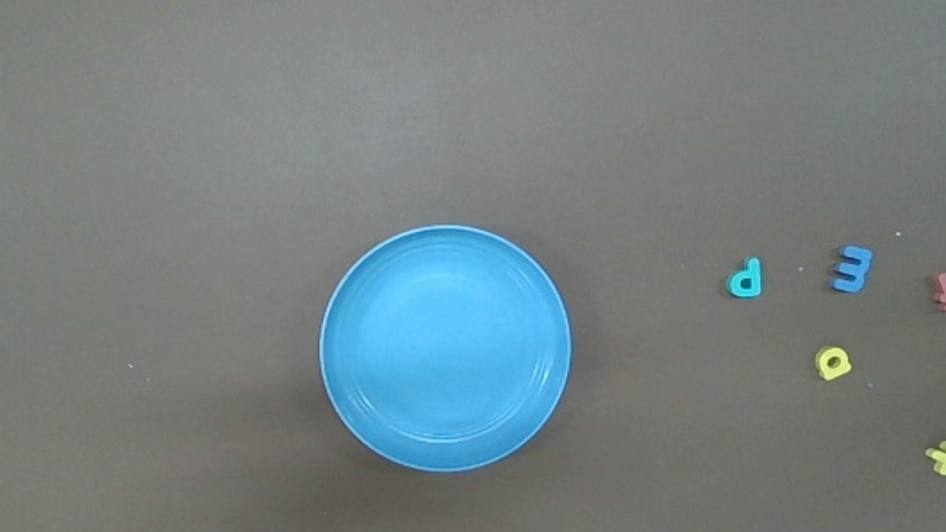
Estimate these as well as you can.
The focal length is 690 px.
Input: Edge to edge, how wide is the blue plate located at (443,343)?
Output: roughly 19.7 centimetres
